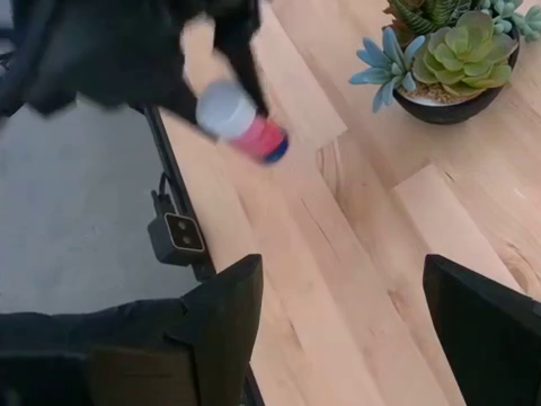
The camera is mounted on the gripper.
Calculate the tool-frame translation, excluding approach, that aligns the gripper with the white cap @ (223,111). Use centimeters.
7.0 left / 3.0 up

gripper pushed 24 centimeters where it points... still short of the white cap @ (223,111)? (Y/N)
N

